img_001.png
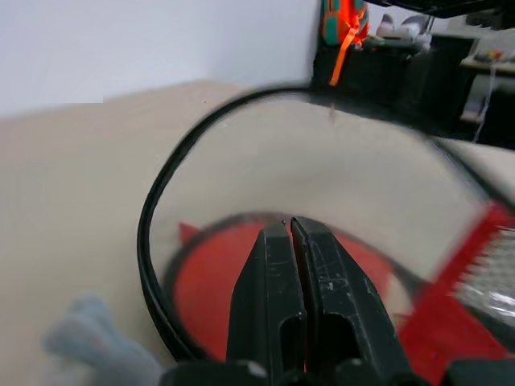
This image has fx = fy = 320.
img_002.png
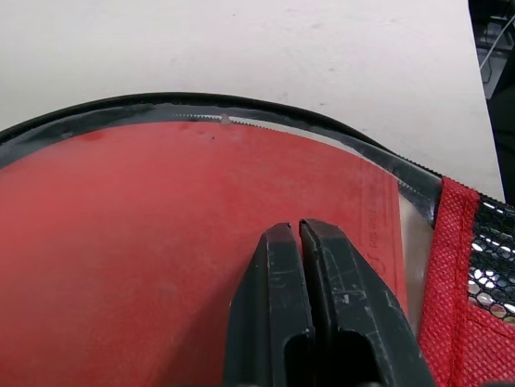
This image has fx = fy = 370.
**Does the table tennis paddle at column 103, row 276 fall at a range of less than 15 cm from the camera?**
Yes

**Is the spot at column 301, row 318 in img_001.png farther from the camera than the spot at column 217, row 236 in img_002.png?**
No

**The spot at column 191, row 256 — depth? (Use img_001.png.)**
22.3 cm

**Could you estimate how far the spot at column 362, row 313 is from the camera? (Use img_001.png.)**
6.1 cm

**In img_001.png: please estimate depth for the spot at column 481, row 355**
14.4 cm

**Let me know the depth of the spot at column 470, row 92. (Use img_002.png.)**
20.9 cm

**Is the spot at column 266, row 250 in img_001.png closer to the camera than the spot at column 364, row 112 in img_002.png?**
Yes

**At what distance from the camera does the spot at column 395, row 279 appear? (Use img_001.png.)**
23.1 cm

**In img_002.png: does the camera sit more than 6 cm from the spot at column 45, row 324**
Yes

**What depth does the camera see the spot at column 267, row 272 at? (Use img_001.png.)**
6.8 cm

